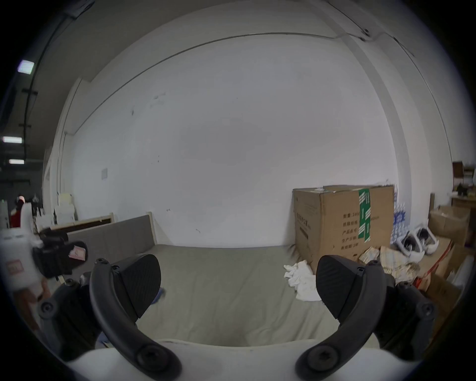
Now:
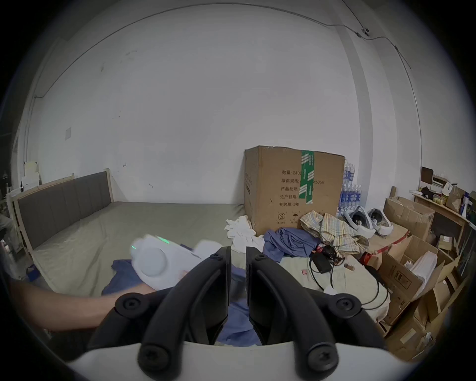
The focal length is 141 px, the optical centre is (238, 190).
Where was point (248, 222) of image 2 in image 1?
[308, 267]
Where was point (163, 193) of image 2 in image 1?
[210, 238]
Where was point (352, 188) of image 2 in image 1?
[397, 209]
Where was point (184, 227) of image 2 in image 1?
[241, 277]
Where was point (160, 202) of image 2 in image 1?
[207, 247]
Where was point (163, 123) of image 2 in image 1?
[205, 168]
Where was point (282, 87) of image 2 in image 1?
[317, 117]
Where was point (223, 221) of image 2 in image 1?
[281, 267]
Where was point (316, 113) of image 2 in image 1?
[353, 138]
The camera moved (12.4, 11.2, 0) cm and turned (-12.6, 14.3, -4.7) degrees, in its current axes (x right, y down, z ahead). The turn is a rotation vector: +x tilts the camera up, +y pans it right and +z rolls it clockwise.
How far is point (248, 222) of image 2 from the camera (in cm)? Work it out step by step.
Same point in image 1: (308, 267)
Lens distortion: too large to triangulate
Estimated depth ~ 83.0 cm
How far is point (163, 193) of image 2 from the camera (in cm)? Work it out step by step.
Same point in image 1: (210, 238)
Lens distortion: too large to triangulate
Estimated depth ~ 126.0 cm
